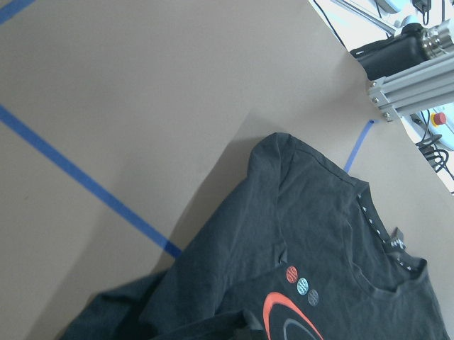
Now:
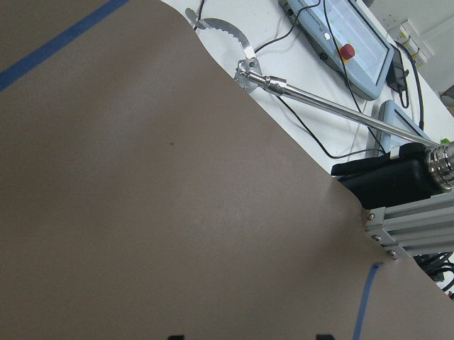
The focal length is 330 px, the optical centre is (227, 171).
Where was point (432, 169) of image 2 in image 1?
[425, 45]
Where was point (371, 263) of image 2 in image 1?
[368, 118]
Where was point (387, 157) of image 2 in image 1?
[392, 38]
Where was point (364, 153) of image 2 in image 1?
hidden
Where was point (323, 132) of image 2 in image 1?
[345, 33]
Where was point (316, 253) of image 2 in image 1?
[327, 99]
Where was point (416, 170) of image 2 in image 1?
[412, 46]
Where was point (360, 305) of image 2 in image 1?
[355, 143]
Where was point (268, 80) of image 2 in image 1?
out of view
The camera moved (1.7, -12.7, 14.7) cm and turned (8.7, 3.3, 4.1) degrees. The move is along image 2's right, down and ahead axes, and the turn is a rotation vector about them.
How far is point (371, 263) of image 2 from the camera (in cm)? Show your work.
Match in image 1: (368, 118)
Lens distortion: small
Corrected for the turn = (368, 118) rotated by (-8.7, -3.3, -4.1) degrees = (342, 160)
Shift in y = 160 − 263 = -103 px
Pixels from centre = 160 − 171 = -11 px
Depth = (focal length × move down − pixels from centre × move ahead) ÷ shift = (330 × (-12.7) − (-11) × 14.7) ÷ (-103) = (-4191 − (-161.7)) ÷ (-103) = -4029.3 ÷ (-103) = 39.1 cm
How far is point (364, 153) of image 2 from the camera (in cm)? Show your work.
Match in image 1: hidden, so can't triangulate
Depth ≈ 65.1 cm
